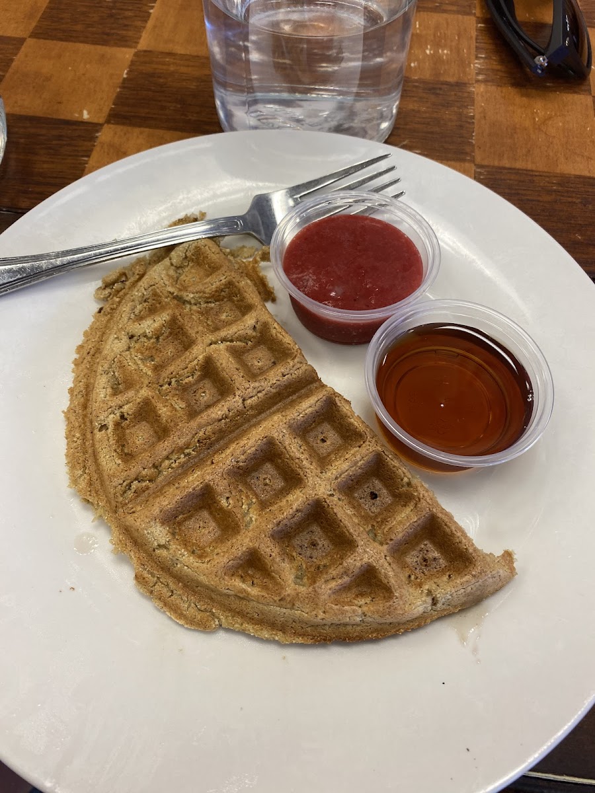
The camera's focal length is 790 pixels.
Prompt: Distance, the clear plastic cup at pixel <490, 330> to the amber maple syrup at pixel <455, 390>? Round it.
Response: 1 inch

Prompt: How far do you reckon the plastic cup rim at pixel <447, 456> is from the surface at <127, 37>? Round it.
Response: 10 inches

Prompt: How far away does the amber maple syrup at pixel <455, 390> sit from the point where this was shot? Round it.
Response: 10 inches

Prompt: Please report the distance between the lens and the plastic cup rim at pixel <447, 456>. Round it.
Response: 10 inches

Prompt: Need depth of the golden brown waffle at pixel <250, 469> from the camera. Round it.
Response: 10 inches

Prompt: Identify the one closer to the camera: the surface at <100, 351> or the surface at <127, 37>.
Response: The surface at <100, 351>

Prompt: Find the depth of the clear plastic cup at pixel <490, 330>. Round it.
Response: 11 inches

